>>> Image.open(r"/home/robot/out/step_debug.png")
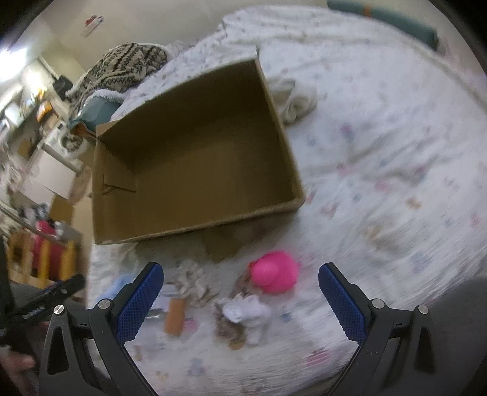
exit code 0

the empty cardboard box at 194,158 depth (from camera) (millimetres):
286
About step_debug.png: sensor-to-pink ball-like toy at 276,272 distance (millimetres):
172
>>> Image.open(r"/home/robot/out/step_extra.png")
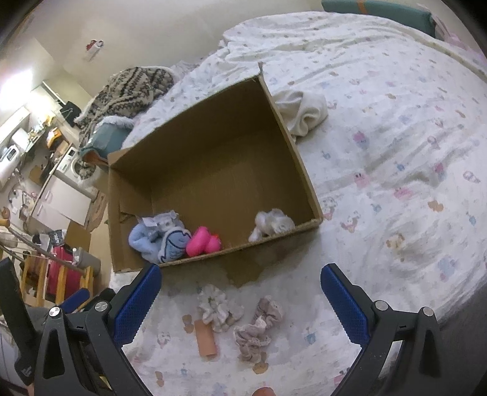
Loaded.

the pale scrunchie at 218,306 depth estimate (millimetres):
196
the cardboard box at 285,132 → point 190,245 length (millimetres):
188
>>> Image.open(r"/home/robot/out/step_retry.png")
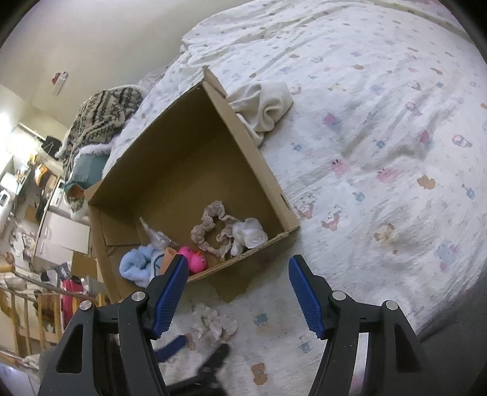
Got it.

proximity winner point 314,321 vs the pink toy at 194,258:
point 314,321
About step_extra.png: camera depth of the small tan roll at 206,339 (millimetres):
190
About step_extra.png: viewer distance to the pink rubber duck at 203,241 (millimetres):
250
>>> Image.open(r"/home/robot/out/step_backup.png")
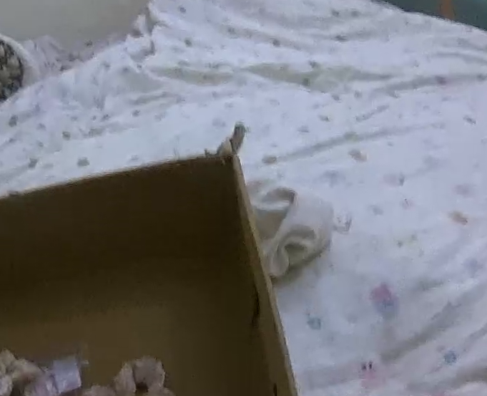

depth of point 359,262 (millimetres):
395
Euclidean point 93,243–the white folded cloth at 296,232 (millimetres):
170
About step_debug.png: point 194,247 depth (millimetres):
251
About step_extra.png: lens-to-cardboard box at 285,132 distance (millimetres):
175
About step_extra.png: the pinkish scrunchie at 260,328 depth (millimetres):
149
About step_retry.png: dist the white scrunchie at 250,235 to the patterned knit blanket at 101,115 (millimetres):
953
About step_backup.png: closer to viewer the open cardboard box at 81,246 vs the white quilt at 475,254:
open cardboard box
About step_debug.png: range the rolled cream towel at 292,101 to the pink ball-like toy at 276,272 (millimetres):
253
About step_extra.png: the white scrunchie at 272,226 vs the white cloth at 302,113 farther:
white cloth
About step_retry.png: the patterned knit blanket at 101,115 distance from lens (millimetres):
675
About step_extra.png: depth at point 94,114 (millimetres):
899
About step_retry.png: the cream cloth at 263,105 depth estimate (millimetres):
259
